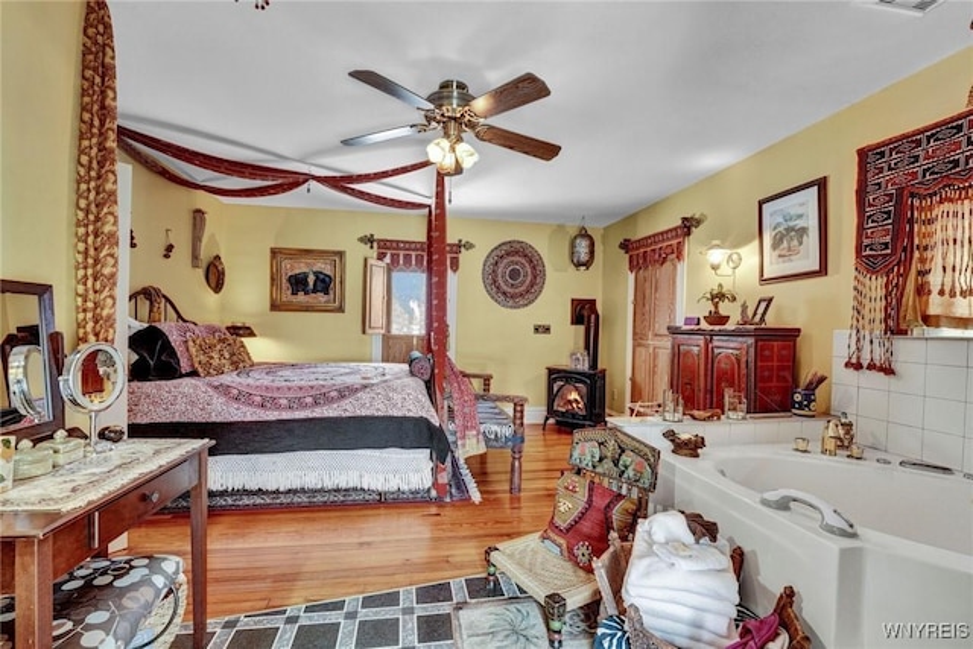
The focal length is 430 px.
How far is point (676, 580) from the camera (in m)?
1.359
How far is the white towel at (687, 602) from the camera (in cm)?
134.1
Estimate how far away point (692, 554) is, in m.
1.388
